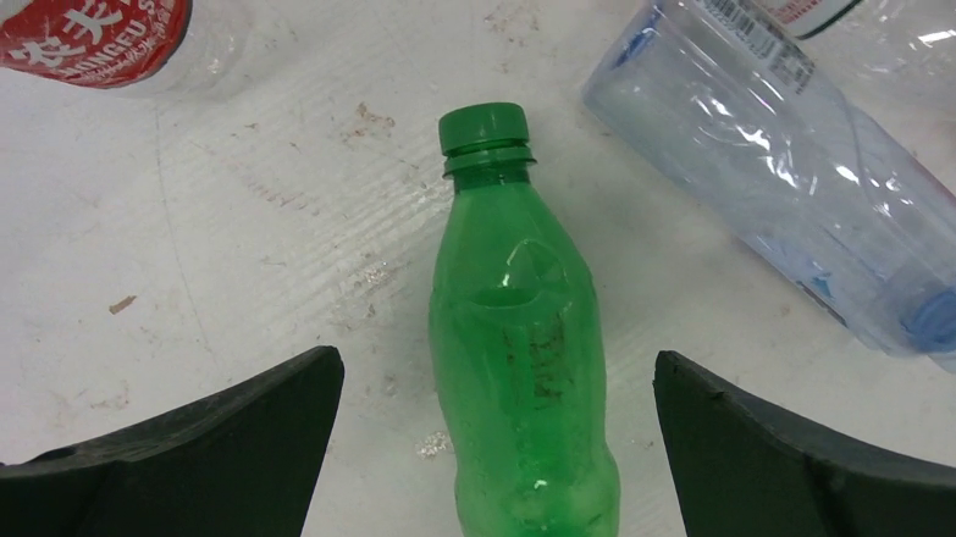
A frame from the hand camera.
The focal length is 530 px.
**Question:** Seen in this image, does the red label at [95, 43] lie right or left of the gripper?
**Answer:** left

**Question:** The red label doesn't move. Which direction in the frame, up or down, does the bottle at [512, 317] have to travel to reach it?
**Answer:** up

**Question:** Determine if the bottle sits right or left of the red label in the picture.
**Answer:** right

